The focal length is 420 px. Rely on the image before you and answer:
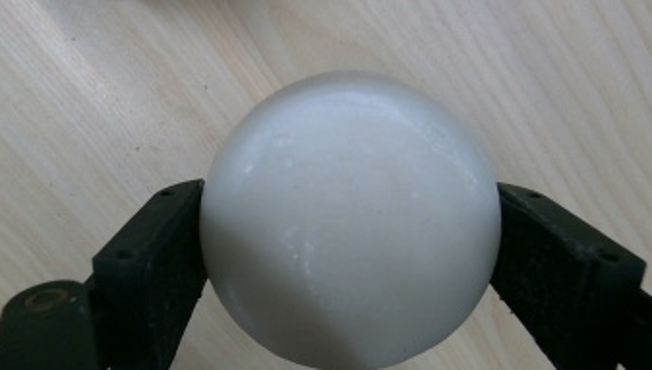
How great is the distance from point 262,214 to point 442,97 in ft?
0.476

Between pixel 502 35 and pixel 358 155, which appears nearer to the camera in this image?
pixel 358 155

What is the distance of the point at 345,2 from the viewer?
0.184 meters

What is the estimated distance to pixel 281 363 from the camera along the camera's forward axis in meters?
0.222

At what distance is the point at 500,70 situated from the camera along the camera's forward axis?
0.196 m

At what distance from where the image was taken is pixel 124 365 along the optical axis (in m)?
0.067

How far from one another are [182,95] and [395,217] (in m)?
0.143

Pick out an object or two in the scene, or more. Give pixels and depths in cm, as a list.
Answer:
- white rounded soap bar (349, 219): 7.5 cm

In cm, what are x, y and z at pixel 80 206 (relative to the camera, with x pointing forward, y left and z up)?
(19.5, 11.7, -1.0)

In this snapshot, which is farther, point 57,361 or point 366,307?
point 366,307

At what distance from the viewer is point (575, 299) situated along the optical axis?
0.230 ft

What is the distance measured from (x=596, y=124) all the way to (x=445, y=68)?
0.080m

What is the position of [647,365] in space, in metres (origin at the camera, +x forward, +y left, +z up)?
(0.065, -0.048, -0.027)

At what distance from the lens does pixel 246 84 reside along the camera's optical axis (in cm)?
18.8

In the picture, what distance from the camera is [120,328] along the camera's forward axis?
0.065 metres

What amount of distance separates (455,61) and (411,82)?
2.2cm

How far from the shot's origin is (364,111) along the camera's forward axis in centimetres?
7.4

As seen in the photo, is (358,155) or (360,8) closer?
(358,155)
